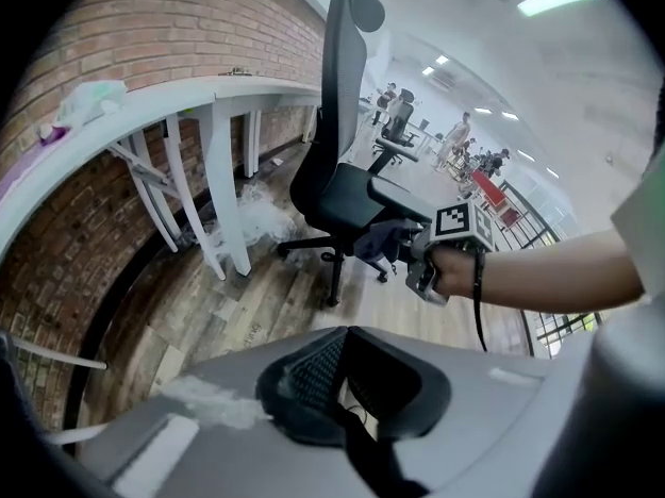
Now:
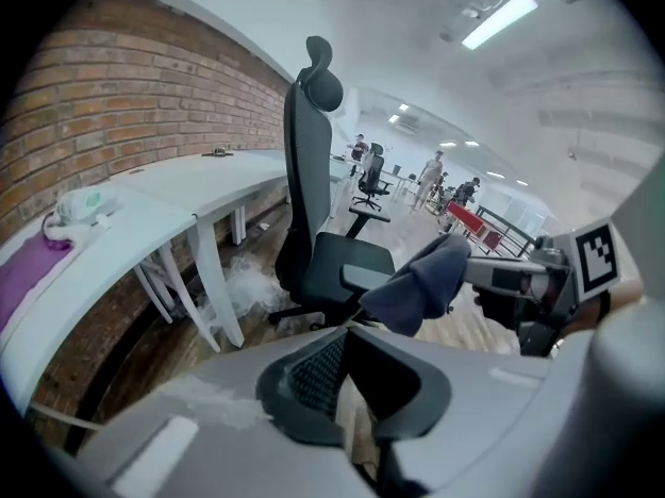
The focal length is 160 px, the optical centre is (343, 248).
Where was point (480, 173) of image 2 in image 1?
[510, 149]
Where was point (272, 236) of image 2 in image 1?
[285, 173]
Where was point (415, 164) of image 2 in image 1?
[444, 123]
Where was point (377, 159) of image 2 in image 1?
[405, 106]
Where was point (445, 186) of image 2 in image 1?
[471, 154]
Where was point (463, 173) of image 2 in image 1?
[491, 144]
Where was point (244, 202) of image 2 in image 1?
[263, 108]
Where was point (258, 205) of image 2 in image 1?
[272, 139]
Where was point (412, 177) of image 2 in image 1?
[439, 136]
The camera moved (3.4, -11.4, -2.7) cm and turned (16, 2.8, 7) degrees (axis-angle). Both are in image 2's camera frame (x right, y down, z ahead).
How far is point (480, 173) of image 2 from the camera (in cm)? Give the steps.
In image 1: (510, 149)
Lens distortion: too large to triangulate
Depth ≈ 398.4 cm
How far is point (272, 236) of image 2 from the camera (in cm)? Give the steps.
In image 1: (285, 173)
Lens distortion: too large to triangulate
Depth ≈ 146.7 cm
